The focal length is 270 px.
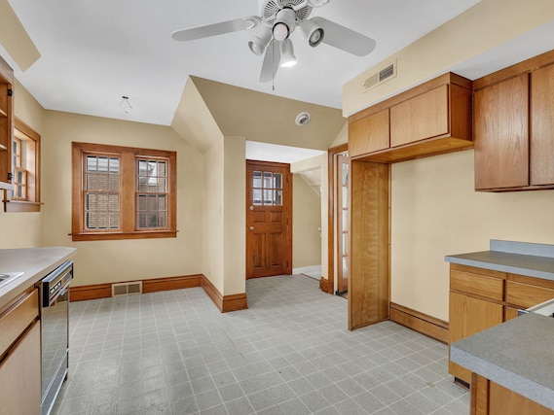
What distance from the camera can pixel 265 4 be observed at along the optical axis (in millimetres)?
1355

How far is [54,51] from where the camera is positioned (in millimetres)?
2259

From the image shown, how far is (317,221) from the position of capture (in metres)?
5.59

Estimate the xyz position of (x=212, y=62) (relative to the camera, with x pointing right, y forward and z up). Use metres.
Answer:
(-0.60, 2.47, 1.34)

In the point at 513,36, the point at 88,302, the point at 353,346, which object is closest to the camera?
the point at 513,36

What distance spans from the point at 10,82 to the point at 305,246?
4.69 meters

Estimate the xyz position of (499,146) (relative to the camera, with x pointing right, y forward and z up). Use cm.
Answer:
(162, 206, 45)

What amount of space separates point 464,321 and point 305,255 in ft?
11.6

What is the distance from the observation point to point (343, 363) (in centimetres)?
229

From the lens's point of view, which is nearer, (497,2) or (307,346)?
(497,2)

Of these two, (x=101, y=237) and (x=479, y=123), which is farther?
(x=101, y=237)

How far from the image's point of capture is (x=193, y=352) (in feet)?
7.89

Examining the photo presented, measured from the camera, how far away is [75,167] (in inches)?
143

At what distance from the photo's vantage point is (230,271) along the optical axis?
3411mm

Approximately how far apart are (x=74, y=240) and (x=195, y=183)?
1.87 meters

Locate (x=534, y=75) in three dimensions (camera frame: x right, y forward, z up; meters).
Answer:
(1.70, 1.88, 0.88)

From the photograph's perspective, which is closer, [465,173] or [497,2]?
[497,2]

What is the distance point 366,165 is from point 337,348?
1.89 meters

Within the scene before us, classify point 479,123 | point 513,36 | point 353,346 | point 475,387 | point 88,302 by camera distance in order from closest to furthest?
point 475,387
point 513,36
point 479,123
point 353,346
point 88,302

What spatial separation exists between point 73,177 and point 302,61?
3407mm

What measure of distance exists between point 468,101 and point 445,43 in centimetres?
49

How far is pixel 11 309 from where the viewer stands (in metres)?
1.12

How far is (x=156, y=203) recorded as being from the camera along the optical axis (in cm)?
423
